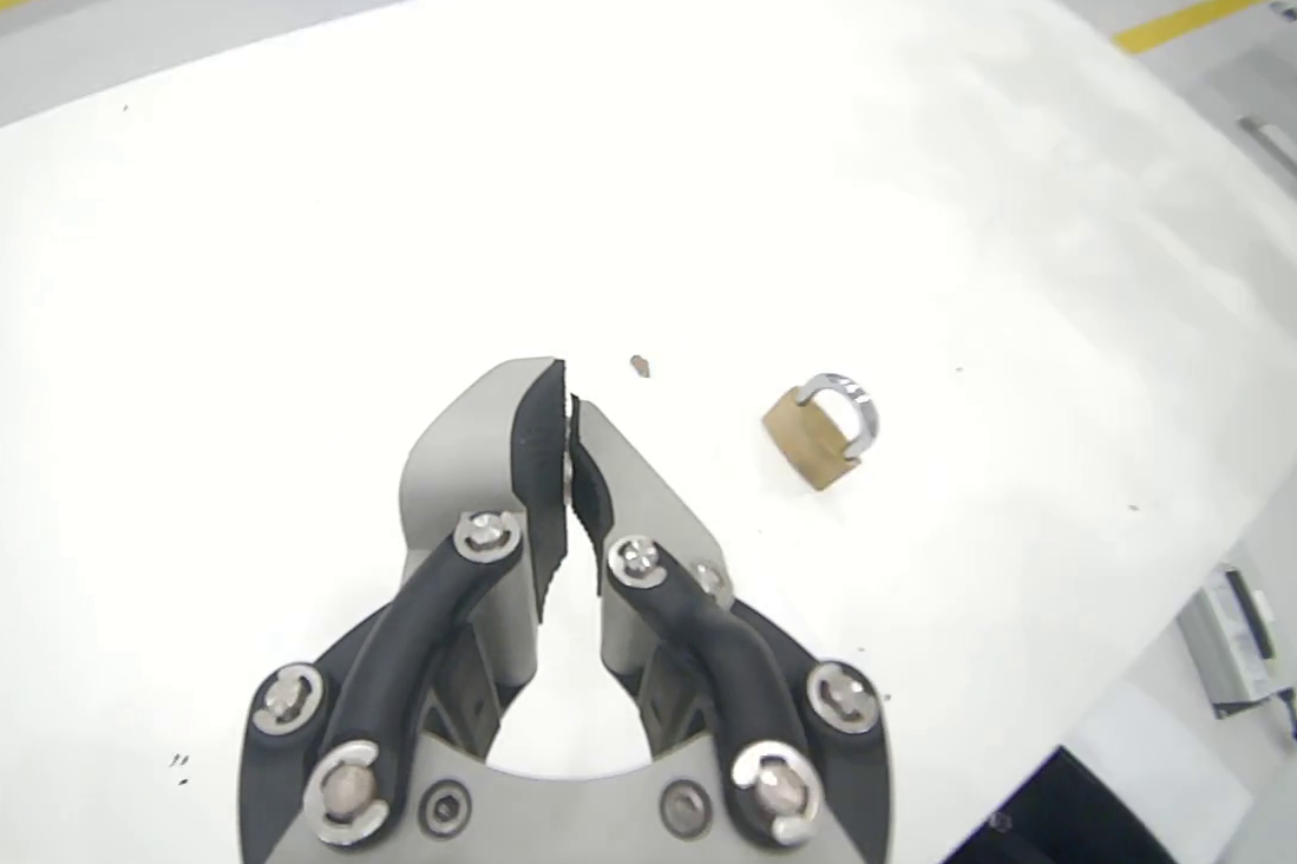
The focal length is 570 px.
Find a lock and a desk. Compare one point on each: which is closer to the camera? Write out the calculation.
Lock: pixel (810, 452), depth ≈ 25.7 cm
Desk: pixel (341, 197), depth ≈ 32.3 cm
Compare the depths: 25.7 < 32.3
Closer to the camera: lock
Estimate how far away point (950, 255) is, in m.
0.344
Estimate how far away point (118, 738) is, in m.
0.203
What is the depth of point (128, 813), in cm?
19.2
